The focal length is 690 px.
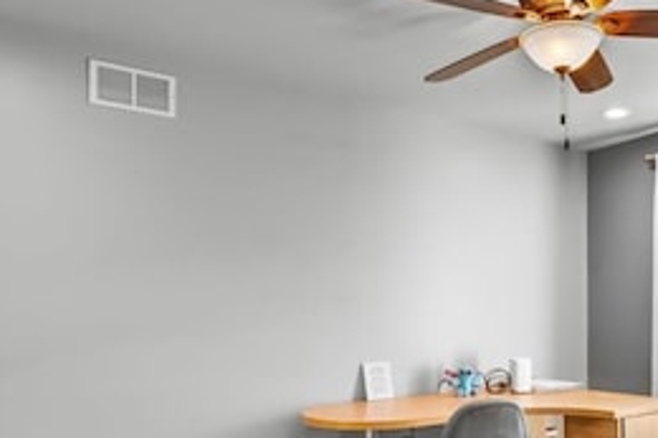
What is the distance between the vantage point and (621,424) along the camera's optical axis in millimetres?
3235

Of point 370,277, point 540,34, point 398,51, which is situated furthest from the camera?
point 370,277

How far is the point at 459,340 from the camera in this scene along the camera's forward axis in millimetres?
4440

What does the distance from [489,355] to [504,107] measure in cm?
165

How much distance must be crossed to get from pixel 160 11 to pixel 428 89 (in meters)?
1.46

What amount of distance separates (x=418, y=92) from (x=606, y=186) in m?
1.81

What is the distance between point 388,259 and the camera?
4278 millimetres

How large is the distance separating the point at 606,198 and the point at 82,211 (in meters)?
3.45

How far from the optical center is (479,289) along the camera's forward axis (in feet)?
15.0

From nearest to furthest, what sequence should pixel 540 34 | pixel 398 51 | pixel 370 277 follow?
pixel 540 34, pixel 398 51, pixel 370 277

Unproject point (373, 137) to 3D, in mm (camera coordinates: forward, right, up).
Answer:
(4335, 312, 475)

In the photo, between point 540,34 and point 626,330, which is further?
point 626,330

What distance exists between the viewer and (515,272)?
4.72 m

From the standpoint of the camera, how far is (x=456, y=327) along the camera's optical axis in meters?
4.44

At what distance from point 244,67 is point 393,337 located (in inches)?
68.1

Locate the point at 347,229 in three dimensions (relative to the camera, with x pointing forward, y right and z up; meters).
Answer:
(4.19, 0.15, -0.07)

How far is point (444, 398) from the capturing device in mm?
4004

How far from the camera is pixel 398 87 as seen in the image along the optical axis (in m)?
4.08

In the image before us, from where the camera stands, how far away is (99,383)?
3515 millimetres

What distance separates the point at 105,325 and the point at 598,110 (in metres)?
3.03

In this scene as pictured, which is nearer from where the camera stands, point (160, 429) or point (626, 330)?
point (160, 429)

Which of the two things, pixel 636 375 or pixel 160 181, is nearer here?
pixel 160 181

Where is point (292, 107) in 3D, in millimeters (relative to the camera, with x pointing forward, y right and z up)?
(4156, -150, 602)
